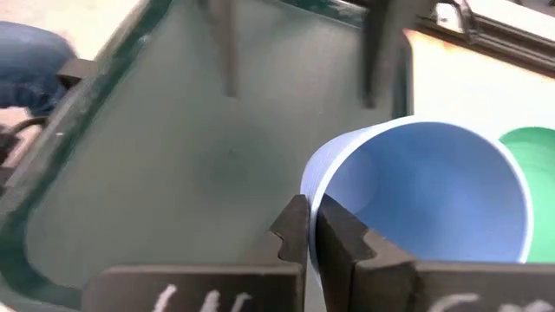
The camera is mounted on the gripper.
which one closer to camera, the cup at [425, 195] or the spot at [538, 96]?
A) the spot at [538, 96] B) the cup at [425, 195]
B
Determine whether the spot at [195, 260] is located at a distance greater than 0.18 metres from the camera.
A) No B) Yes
B
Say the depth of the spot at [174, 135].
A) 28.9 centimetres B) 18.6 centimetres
A
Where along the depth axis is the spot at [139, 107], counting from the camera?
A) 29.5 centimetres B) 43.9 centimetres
A
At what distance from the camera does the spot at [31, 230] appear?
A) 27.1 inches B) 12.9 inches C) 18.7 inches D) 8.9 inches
D
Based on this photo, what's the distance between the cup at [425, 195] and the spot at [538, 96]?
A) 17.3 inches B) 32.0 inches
A
